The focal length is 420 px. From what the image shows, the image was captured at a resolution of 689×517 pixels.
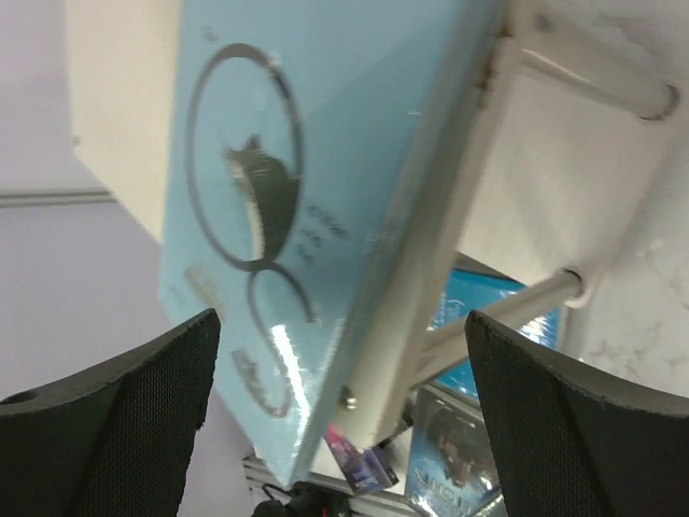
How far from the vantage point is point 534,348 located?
102mm

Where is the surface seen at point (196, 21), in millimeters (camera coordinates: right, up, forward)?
(-67, 109, 190)

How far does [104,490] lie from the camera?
79mm

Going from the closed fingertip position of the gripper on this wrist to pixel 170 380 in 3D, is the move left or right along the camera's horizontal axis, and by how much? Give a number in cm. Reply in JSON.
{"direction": "left", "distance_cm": 4.2}

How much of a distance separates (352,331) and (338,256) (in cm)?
3.1

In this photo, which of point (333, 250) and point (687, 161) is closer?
point (333, 250)

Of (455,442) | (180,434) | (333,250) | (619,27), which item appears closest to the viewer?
(180,434)

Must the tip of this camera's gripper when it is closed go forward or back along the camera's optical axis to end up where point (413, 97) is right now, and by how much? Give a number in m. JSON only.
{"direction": "back", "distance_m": 0.028}

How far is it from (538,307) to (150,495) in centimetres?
28.2

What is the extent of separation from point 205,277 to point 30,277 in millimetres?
872

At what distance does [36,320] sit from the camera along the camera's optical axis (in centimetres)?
86.7

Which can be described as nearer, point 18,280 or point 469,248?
point 469,248

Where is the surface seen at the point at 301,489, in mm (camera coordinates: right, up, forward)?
(-85, -479, 872)

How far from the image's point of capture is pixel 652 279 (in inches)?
15.39

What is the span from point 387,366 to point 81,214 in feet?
3.37

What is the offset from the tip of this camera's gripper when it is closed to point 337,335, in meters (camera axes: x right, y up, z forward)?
(0.000, -0.008, 0.013)

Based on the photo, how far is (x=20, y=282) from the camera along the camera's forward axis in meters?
0.86

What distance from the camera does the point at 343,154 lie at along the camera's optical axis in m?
0.14

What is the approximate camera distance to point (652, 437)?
0.06m

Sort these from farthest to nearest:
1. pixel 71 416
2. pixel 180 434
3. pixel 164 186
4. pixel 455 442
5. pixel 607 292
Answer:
pixel 455 442 > pixel 607 292 > pixel 164 186 > pixel 180 434 > pixel 71 416

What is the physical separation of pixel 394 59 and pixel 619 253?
1.267 ft

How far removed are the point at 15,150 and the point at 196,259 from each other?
0.70m

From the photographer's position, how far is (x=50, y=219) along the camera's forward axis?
926mm

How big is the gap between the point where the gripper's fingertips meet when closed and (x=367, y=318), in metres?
0.02

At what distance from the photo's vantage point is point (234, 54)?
175mm

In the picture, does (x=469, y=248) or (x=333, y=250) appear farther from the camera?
(x=469, y=248)

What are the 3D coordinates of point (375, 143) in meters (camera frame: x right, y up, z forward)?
(0.010, 0.037, 0.134)
